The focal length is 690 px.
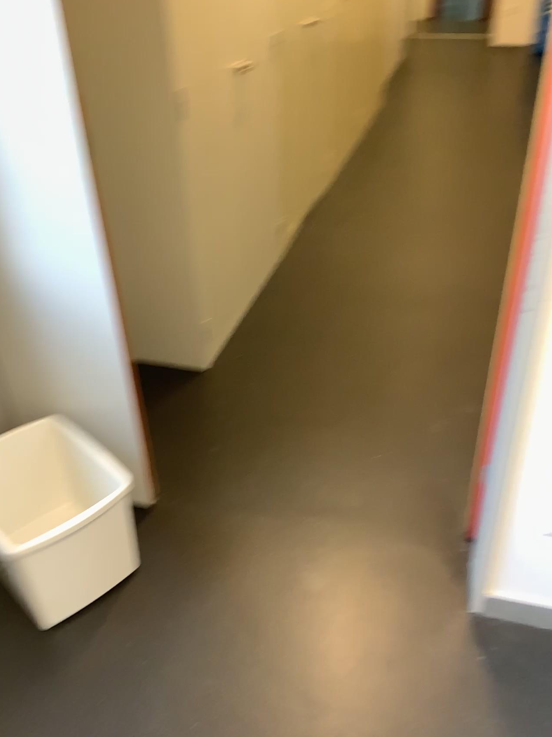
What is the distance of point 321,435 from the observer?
7.55 feet

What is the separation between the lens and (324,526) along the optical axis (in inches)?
77.4

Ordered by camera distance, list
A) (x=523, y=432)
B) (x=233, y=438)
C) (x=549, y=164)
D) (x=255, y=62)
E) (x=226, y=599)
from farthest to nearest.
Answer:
(x=255, y=62), (x=233, y=438), (x=226, y=599), (x=523, y=432), (x=549, y=164)

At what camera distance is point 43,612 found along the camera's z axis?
165cm

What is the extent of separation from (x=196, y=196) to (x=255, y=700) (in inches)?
63.0

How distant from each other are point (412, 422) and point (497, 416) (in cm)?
91

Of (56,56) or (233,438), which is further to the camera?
(233,438)

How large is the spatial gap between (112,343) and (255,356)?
3.38 feet

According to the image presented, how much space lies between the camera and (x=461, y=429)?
7.55 feet

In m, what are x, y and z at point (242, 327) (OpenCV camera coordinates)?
(-0.14, -0.17, 2.91)

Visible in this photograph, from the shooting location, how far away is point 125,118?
2.16m

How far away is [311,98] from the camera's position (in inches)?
150

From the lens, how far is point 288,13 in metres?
3.17

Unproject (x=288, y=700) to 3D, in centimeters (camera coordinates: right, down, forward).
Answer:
(3, 74, 154)

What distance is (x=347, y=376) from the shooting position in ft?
8.44

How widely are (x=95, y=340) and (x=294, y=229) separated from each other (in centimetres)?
216

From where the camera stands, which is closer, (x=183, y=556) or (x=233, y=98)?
(x=183, y=556)

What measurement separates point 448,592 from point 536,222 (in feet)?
3.30

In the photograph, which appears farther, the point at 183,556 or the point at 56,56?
the point at 183,556

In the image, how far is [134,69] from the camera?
2061 millimetres

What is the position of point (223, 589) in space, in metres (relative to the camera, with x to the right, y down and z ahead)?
(-0.14, 0.57, 1.80)

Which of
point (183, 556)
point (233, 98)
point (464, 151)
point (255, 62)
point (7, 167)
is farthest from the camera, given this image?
point (464, 151)

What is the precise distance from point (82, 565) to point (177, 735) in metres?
0.46
